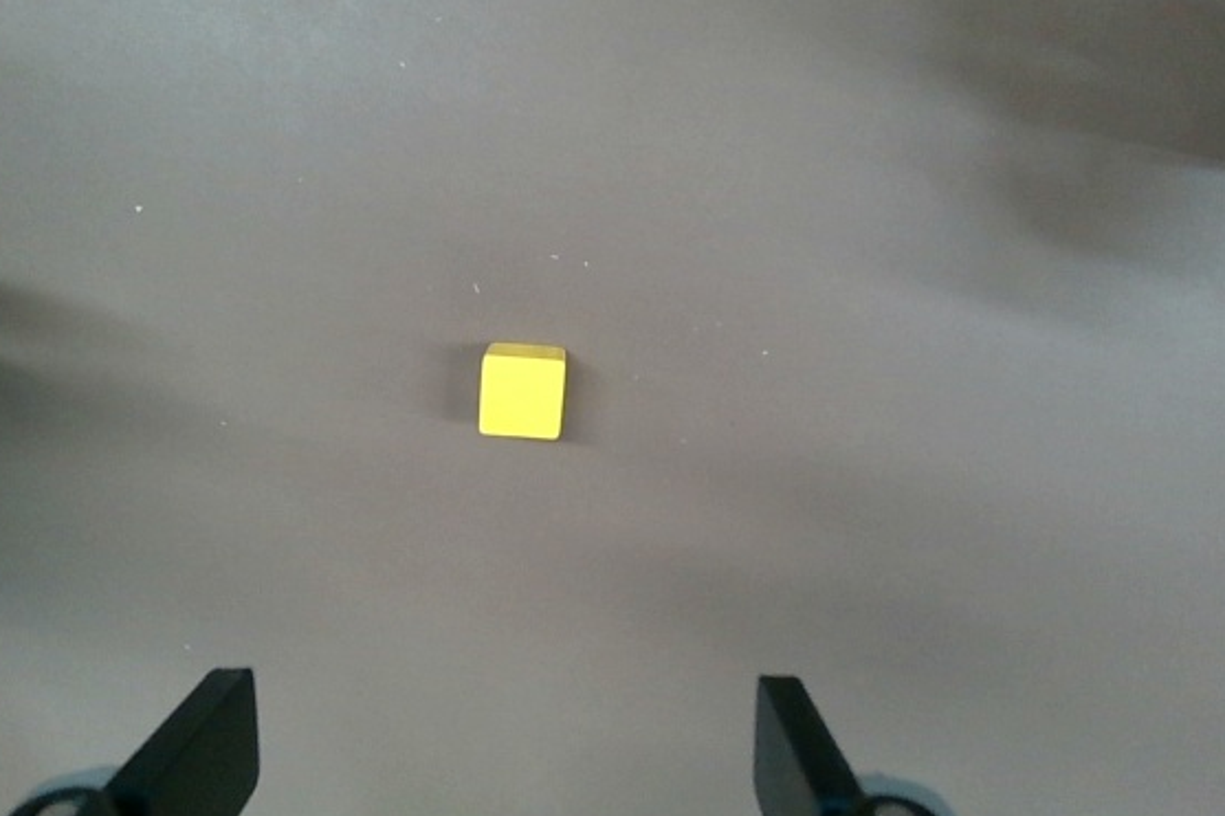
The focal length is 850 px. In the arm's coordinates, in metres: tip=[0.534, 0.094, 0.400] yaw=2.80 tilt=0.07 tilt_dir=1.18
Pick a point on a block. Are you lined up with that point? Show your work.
Block: at (522, 392)
Going straight down, the gripper lands at: (549, 374)
Offset right in the picture: about -0.016 m
Offset up in the picture: about -0.011 m
Picture right, in the arm's axes = (cos(yaw), sin(yaw)) = (cos(2.80), sin(2.80)) = (-0.942, 0.335)
Picture up, in the arm's axes = (-sin(yaw), cos(yaw)) = (-0.335, -0.942)
Move = offset right * picture right + offset up * picture up = -0.016 * (-0.942, 0.335) + (-0.011) * (-0.335, -0.942) = (0.019, 0.005) m
New position = tip + move = (0.534, 0.094) + (0.019, 0.005) = (0.553, 0.099) m
Length of the move = sqrt(0.019^2 + 0.005^2) = 0.01965 m
Lined up (within 0.02 m)? 0.01965 < 0.02, so yes
